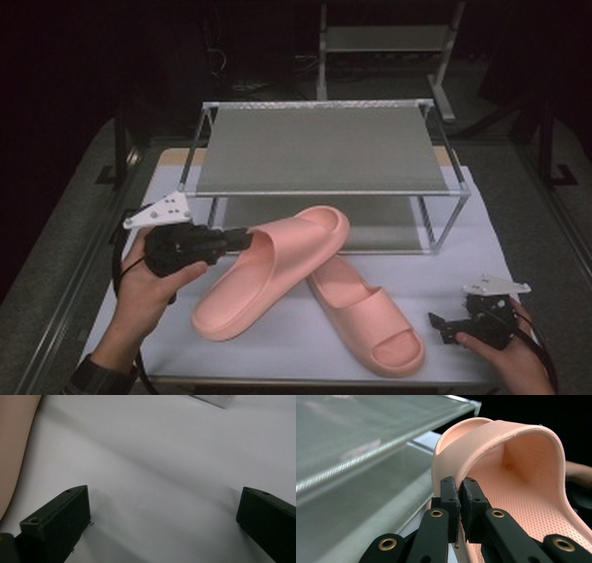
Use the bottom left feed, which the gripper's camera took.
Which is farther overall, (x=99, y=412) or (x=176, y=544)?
(x=99, y=412)

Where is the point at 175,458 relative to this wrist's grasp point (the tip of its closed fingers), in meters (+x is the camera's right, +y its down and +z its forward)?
(0.013, -0.023, 0.009)

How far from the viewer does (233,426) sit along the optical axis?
13.4 centimetres

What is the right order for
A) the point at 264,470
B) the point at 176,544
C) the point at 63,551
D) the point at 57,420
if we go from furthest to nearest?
the point at 57,420, the point at 264,470, the point at 176,544, the point at 63,551

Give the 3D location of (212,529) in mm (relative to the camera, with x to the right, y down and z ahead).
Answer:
(42, 33, 98)

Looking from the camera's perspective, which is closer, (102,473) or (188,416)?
(102,473)

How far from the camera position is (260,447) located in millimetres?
124

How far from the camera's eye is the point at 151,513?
10.3cm

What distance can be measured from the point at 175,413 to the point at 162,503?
87 mm

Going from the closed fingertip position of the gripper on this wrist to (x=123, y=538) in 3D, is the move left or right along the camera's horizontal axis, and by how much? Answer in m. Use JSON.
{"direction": "left", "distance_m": 0.024}

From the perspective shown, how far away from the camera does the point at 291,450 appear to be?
0.404ft

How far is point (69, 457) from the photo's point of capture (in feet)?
0.402

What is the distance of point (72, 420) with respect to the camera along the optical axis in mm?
139

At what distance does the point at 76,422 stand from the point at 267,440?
0.168 m

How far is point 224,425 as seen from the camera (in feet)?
0.441

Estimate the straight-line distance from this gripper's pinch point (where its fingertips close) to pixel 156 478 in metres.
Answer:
0.007

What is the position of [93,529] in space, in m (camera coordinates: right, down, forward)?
(-0.036, 0.033, 0.099)

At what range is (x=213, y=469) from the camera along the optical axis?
4.58 inches

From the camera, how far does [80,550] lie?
0.308 feet

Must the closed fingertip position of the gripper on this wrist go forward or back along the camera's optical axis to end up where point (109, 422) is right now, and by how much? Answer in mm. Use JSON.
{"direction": "forward", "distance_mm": 25}

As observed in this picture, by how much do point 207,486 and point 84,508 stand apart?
0.083 m

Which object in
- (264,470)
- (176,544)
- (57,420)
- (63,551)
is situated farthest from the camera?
(57,420)

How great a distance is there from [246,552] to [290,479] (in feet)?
0.219

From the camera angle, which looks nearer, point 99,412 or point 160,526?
point 160,526

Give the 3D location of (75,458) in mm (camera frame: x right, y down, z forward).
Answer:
(-58, -16, 122)

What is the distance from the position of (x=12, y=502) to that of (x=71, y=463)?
1.87 inches
